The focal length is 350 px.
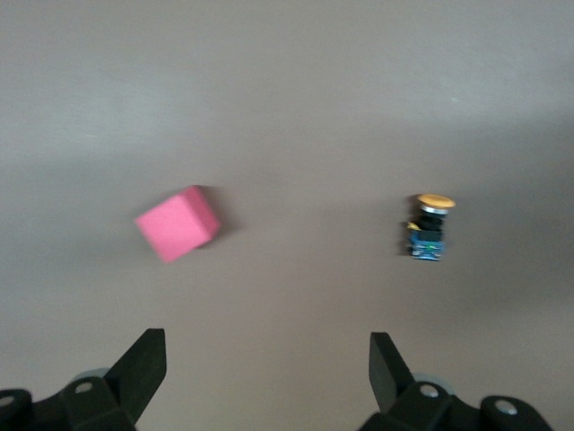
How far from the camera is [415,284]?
46.4cm

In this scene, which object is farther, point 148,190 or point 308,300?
point 308,300

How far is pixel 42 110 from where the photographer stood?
1.322 ft

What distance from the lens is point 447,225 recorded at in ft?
1.456

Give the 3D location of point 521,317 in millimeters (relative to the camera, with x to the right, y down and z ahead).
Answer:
(321, 136, 478)

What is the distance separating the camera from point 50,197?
0.429 meters

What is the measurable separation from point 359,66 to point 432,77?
8.6 cm

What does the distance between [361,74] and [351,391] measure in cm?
43.2

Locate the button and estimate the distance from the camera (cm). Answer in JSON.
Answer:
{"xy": [429, 225], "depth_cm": 41.6}

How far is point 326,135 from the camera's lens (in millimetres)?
413

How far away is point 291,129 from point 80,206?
0.280 metres

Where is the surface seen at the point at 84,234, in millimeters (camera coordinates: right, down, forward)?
(-263, 20, 443)

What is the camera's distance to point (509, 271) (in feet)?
1.509

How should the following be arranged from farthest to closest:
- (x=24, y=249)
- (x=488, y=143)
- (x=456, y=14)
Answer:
1. (x=24, y=249)
2. (x=488, y=143)
3. (x=456, y=14)

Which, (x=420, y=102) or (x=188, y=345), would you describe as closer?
(x=420, y=102)

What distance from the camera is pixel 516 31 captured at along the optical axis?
1.261ft

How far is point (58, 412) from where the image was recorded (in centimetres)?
9.8

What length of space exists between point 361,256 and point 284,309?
126 mm

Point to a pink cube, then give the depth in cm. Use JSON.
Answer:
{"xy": [177, 224], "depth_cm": 37.8}
